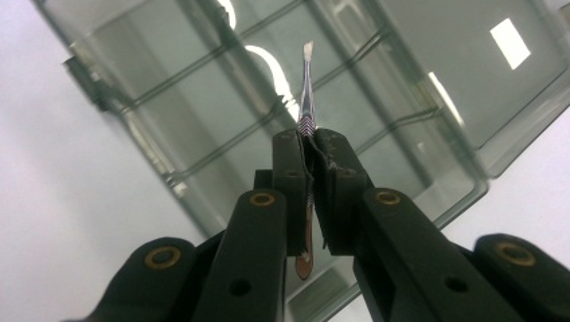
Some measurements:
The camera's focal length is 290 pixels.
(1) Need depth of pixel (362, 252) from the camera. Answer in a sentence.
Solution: Its depth is about 0.079 m.
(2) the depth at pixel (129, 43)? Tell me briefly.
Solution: Close to 0.162 m.
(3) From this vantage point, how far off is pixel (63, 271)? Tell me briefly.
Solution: About 0.159 m from the camera.
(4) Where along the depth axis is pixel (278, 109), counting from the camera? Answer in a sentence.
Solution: The depth is 0.172 m.
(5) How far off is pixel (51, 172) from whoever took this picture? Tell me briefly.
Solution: Maybe 0.158 m.
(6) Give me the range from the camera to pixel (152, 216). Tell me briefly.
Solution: Approximately 0.165 m.
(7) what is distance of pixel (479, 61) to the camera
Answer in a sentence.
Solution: Pixel (479, 61) sits about 0.189 m away.
